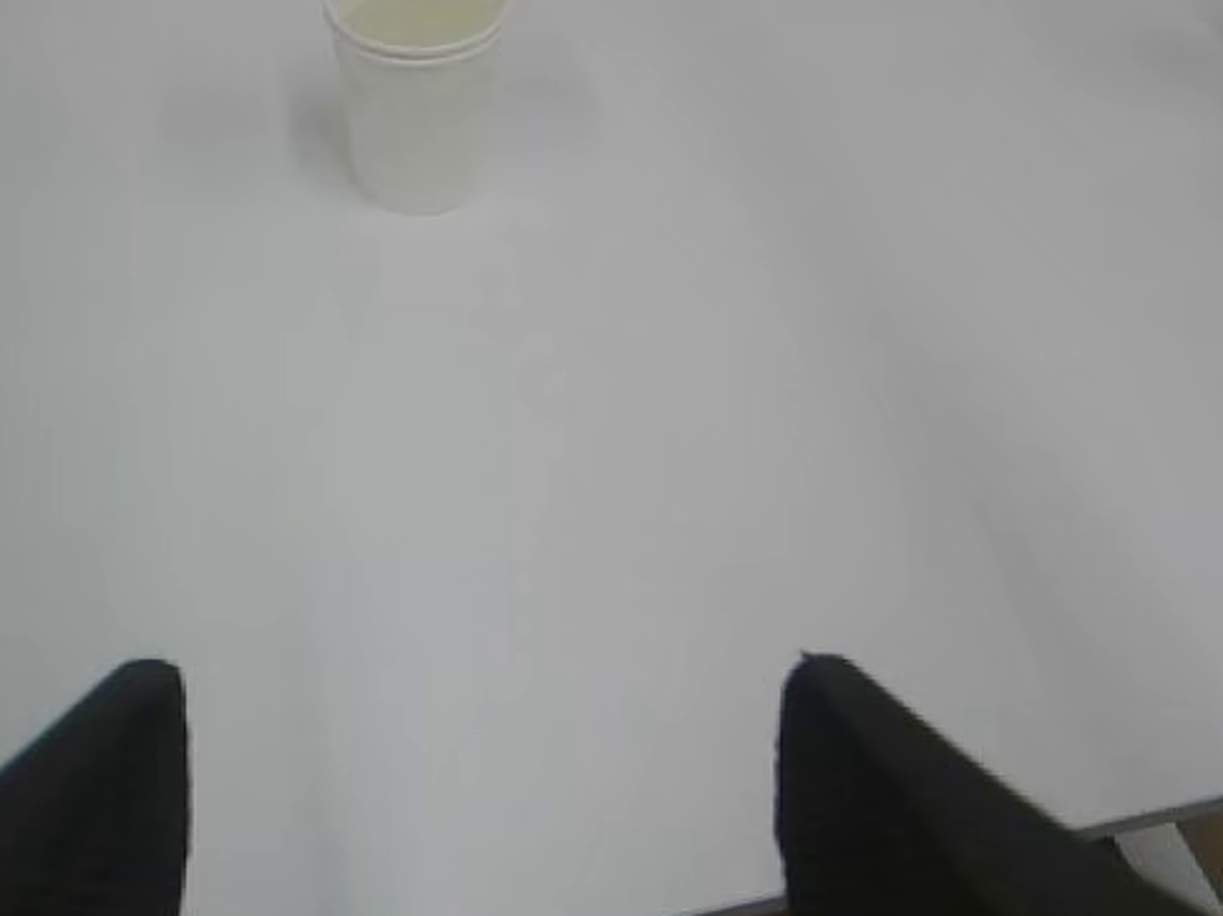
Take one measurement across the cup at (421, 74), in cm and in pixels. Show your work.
True size ≈ 5.5 cm
Opposite edges: (343, 74), (494, 74)
Size in pixels = 494 - 343 = 151 px
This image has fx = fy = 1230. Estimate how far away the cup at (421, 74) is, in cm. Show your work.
Depth = focal length × true size / size in pixels = 1230 × 5.5 / 151 = 44.8 cm
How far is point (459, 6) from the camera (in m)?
0.484
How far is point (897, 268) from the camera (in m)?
0.495
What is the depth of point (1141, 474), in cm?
43.5
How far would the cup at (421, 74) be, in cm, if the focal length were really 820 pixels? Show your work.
Depth = focal length × true size / size in pixels = 820 × 5.5 / 151 = 29.9 cm
